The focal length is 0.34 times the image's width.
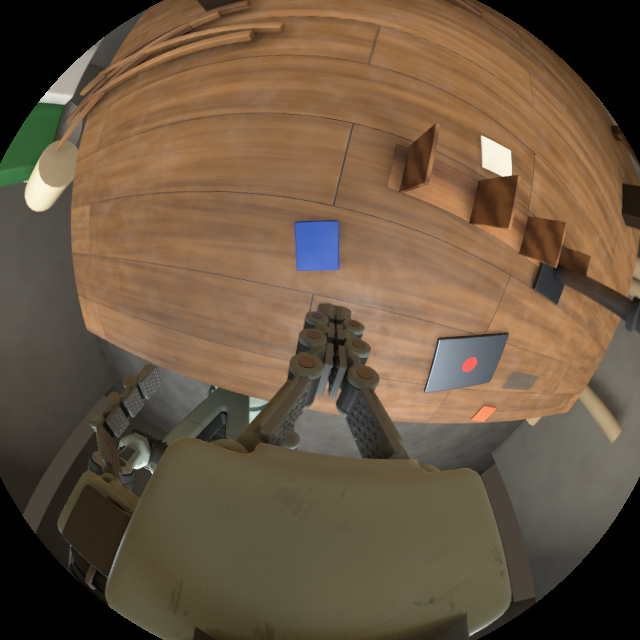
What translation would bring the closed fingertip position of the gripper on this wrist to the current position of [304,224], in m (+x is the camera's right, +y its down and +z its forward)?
(-0.029, -0.133, 0.117)

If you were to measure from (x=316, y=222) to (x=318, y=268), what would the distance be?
0.064 metres

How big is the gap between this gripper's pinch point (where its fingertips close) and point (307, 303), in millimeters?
178

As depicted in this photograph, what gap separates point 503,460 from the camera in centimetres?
184.8

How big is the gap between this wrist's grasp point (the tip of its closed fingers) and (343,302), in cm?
17.4

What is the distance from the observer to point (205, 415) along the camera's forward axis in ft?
1.879

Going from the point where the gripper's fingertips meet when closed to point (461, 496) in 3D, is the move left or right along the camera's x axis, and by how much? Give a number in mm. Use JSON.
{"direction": "right", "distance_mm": 25}

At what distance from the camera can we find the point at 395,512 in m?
0.029

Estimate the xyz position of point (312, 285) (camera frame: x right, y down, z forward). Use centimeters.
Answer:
(-1.1, -5.0, 30.9)

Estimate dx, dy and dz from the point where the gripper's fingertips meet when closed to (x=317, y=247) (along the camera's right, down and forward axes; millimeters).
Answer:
(-12, -104, 130)

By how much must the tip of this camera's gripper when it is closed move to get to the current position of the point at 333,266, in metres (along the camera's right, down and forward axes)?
(0.010, -0.080, 0.141)

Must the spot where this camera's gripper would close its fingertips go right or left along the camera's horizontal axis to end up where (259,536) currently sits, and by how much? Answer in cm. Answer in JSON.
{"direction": "left", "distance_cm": 1.8}

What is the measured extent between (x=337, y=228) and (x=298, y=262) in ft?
0.234

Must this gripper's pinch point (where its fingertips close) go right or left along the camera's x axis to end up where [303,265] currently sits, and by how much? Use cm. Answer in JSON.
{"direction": "left", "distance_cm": 3.1}

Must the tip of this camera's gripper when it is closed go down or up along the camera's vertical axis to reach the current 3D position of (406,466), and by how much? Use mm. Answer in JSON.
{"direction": "down", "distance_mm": 33}

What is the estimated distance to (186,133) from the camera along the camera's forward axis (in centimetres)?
20.2

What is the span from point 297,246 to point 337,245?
54 millimetres

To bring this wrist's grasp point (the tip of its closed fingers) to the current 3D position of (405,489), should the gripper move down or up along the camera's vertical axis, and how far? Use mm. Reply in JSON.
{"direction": "down", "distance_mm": 31}

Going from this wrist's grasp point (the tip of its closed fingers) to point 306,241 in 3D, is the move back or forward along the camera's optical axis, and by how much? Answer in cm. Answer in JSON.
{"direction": "forward", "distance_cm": 12.8}

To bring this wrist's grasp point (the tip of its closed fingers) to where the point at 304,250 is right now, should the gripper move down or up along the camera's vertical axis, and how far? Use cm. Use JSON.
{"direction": "up", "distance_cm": 10.1}
